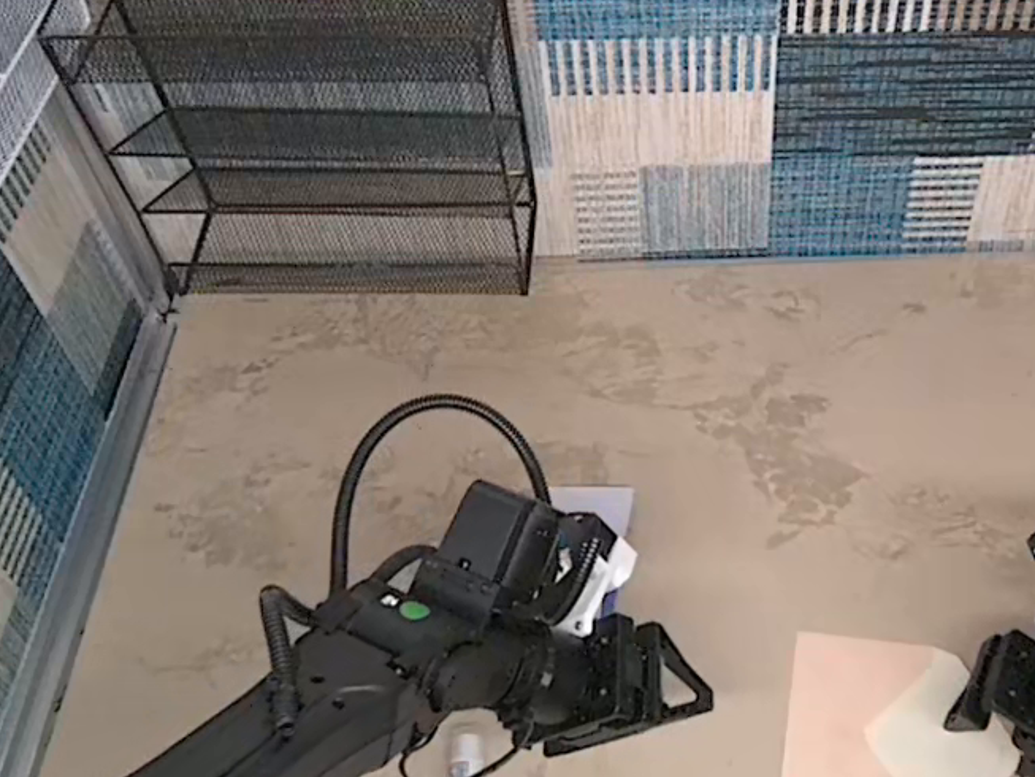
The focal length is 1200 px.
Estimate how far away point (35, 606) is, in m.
1.044
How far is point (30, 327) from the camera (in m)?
1.044
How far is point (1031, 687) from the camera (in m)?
0.809
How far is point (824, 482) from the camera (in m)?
1.060
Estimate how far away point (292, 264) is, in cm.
124.1
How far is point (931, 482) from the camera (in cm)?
104.5
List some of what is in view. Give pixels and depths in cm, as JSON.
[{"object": "black wire shelf rack", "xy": [286, 111], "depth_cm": 111.7}]
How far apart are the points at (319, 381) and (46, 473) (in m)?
0.246
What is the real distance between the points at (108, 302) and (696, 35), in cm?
63.3
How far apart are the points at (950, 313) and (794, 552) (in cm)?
31.9
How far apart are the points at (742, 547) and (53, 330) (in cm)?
64.6
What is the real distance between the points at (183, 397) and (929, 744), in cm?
74.5
